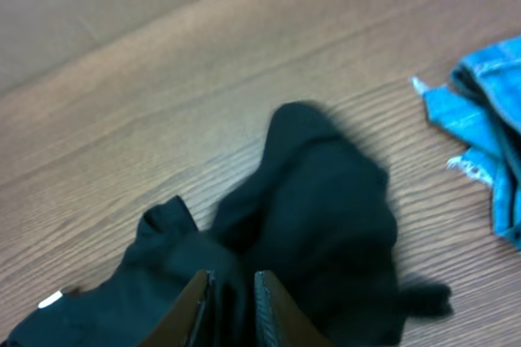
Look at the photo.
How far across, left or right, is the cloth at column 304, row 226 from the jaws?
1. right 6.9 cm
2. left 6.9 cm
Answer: 1.
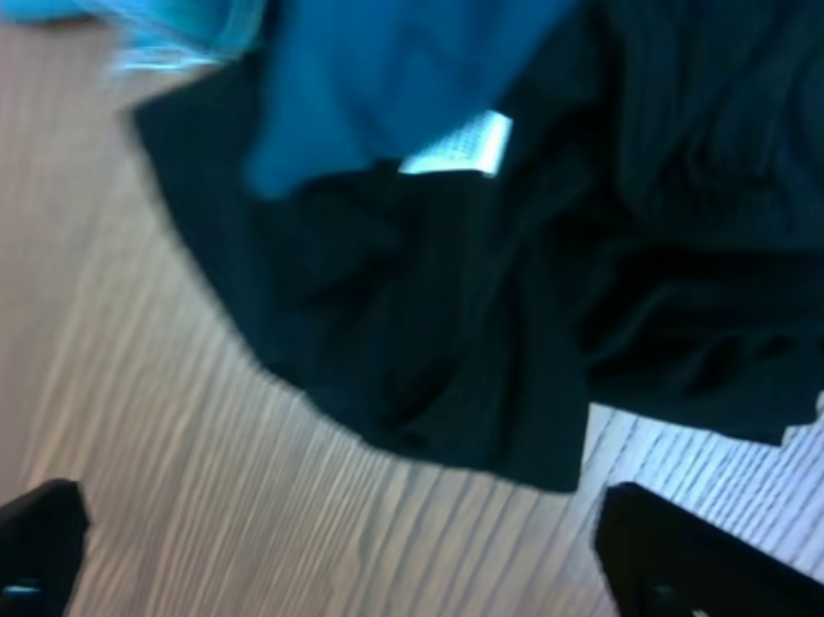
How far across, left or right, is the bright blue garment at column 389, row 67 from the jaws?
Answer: Right 1.5 cm
